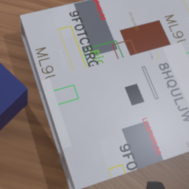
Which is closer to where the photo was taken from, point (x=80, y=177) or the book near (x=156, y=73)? Point (x=80, y=177)
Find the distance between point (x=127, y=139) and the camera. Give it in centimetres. Around 25.3 centimetres
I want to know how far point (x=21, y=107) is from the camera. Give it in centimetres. Around 26.5 centimetres
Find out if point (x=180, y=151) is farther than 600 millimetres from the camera No
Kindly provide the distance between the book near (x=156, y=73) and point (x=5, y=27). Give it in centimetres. Around 14.6 centimetres
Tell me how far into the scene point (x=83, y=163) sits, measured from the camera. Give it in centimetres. Around 24.0 centimetres
